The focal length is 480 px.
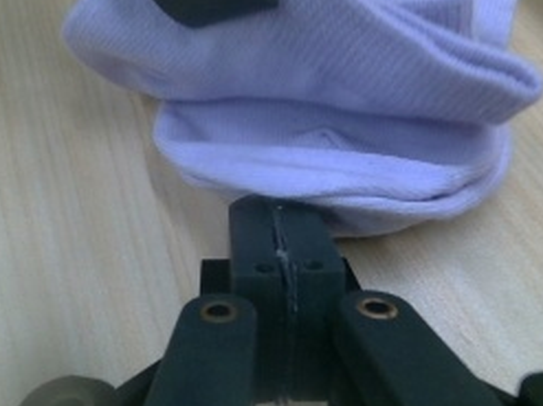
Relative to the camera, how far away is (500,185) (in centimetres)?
11.9

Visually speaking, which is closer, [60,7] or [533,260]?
[533,260]

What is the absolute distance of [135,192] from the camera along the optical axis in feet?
0.412

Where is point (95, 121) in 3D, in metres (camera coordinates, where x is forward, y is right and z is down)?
(0.137, -0.052, -0.024)

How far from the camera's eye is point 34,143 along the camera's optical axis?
5.31 inches

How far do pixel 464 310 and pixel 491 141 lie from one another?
0.037m

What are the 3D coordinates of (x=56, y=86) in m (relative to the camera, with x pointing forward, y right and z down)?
(0.144, -0.068, -0.037)

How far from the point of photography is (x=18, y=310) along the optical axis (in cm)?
11.2

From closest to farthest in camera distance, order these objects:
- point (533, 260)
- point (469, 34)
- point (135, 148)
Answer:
point (469, 34) → point (533, 260) → point (135, 148)

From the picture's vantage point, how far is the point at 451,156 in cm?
9.6

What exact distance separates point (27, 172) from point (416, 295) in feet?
0.354

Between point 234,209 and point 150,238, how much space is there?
3.9 cm

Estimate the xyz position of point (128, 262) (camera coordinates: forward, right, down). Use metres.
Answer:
(0.117, -0.036, 0.015)

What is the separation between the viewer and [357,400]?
66mm

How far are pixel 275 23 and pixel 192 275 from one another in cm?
6.0

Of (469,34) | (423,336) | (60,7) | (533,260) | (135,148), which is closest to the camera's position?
(423,336)

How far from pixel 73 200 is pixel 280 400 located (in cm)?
8.1

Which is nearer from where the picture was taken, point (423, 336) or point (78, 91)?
point (423, 336)

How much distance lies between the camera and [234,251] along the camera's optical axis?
3.04 inches

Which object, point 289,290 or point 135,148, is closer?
point 289,290

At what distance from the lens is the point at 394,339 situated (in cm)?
6.2

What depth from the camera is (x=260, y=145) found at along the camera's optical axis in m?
0.092

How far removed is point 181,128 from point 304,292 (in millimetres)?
47
